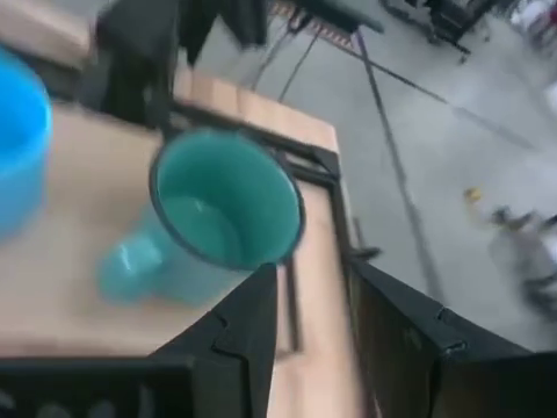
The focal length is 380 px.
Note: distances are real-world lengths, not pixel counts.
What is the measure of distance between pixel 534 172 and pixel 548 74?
2719 mm

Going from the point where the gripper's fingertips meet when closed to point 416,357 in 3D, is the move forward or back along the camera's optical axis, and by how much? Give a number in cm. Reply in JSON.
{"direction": "back", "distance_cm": 4.3}

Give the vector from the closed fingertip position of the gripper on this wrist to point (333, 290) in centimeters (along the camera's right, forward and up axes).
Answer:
(7.4, 46.5, -10.6)

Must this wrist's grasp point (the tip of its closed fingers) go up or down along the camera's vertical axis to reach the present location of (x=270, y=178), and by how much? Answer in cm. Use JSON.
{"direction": "up", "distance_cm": 4.2}

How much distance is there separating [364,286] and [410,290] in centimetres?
1.0

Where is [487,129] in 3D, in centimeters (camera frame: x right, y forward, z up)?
(203.6, 364.1, 77.3)

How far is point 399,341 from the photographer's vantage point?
73 millimetres

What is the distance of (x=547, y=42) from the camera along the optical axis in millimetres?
5056

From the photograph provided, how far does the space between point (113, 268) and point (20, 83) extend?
123mm

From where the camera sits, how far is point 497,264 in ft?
8.399

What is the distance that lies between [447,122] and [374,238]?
1.802 m

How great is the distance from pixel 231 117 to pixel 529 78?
591.3 centimetres

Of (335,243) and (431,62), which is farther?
(431,62)

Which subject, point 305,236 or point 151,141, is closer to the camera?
point 151,141

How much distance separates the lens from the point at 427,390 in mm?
63

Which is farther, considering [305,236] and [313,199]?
[313,199]

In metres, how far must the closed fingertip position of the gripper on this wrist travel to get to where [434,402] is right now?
0.053

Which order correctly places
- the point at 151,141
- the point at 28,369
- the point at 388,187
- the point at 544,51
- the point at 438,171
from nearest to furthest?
the point at 28,369, the point at 151,141, the point at 388,187, the point at 438,171, the point at 544,51

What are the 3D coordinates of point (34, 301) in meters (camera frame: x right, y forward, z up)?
(-0.160, 0.244, -0.061)

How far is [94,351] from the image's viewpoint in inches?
9.78

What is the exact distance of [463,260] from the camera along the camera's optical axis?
2.374 meters

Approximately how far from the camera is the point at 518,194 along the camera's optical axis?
3.259 metres

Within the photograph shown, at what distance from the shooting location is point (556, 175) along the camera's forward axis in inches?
154.15

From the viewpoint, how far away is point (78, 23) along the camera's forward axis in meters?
0.570

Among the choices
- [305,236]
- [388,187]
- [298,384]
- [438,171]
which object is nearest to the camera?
[298,384]

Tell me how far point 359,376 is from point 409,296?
495 millimetres

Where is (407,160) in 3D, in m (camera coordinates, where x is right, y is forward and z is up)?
(0.899, 2.616, 0.335)
